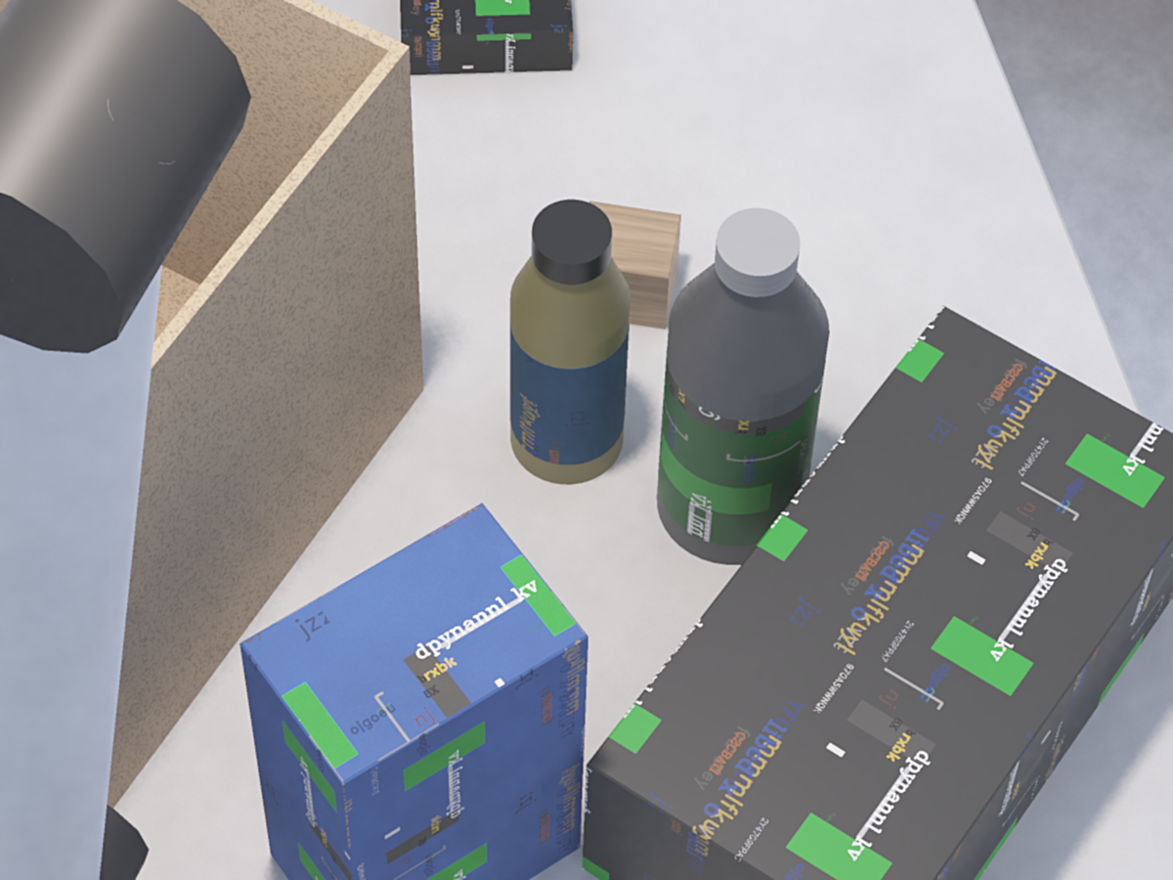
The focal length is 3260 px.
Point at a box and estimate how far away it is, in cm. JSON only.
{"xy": [423, 718], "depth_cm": 107.0}
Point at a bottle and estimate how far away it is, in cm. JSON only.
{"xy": [740, 390], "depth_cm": 119.0}
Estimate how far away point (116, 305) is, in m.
0.698
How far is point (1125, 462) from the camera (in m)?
1.220
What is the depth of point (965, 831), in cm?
113.7
